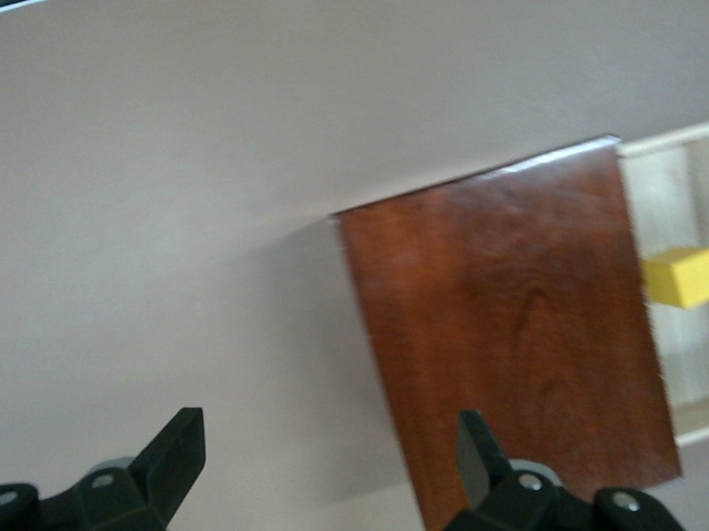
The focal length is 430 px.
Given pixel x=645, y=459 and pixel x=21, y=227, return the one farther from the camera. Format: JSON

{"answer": "pixel x=21, y=227"}

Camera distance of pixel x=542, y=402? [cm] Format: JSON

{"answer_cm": 39.7}

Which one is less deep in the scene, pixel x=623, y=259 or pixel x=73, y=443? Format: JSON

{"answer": "pixel x=623, y=259"}

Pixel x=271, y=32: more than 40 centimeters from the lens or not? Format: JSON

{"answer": true}

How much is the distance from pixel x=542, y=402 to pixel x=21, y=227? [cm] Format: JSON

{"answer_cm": 66.4}

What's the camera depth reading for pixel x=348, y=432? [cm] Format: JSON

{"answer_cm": 61.8}

